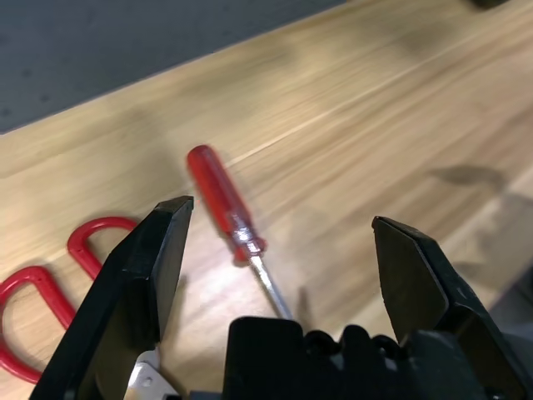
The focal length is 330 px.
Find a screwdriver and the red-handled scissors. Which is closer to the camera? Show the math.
Screwdriver: at (230, 212), depth ≈ 21.9 cm
Red-handled scissors: at (37, 275), depth ≈ 19.9 cm
Depths: 19.9 < 21.9
Closer to the camera: red-handled scissors
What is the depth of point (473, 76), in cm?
30.4
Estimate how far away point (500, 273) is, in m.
0.232
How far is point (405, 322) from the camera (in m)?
0.098
